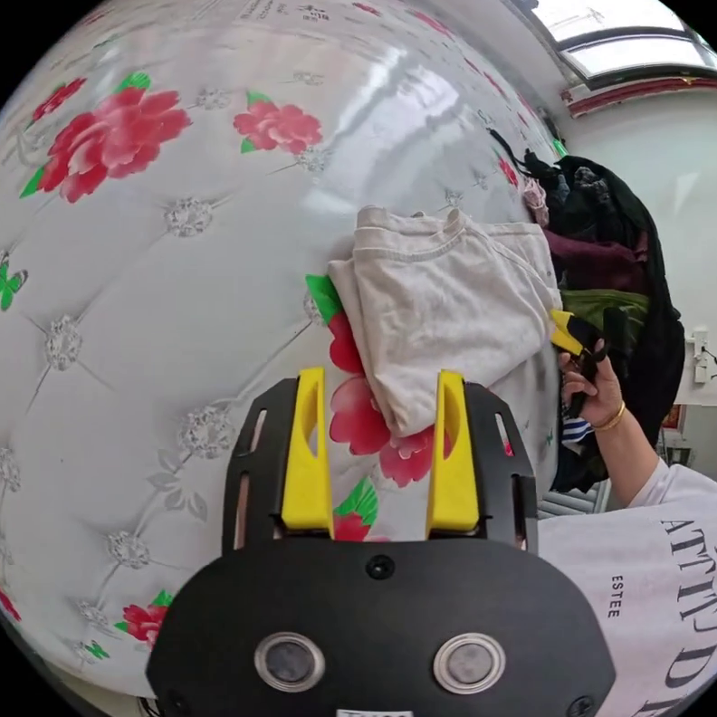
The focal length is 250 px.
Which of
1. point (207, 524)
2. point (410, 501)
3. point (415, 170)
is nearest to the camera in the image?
point (207, 524)

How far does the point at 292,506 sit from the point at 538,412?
47.7 cm

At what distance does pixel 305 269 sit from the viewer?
19.0 cm

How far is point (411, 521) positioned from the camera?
0.737 feet

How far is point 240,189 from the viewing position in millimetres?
166

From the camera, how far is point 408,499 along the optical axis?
0.224 metres

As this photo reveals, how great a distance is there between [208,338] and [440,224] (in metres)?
0.227

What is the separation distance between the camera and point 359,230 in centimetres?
18.4

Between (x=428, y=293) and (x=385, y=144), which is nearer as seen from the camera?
(x=428, y=293)

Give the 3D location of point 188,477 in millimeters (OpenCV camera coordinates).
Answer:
(-116, 77, 139)

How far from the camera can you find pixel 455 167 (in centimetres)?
30.6

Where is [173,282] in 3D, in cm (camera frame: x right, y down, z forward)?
(-12.5, -5.1, 14.3)

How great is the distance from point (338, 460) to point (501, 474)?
14.6 centimetres

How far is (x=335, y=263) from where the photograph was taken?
192 mm

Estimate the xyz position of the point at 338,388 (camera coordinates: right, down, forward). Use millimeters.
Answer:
(-16, 23, 196)

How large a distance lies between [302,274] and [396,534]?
0.831ft

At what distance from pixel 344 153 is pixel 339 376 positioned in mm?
223

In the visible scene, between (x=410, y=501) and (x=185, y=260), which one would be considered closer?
(x=185, y=260)

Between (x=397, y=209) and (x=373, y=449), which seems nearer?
(x=373, y=449)

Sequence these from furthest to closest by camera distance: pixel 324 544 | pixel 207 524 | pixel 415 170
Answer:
pixel 415 170
pixel 207 524
pixel 324 544

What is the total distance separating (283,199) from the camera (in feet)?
0.601

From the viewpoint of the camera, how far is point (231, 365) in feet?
0.527

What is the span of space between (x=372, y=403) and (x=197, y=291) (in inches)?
6.20
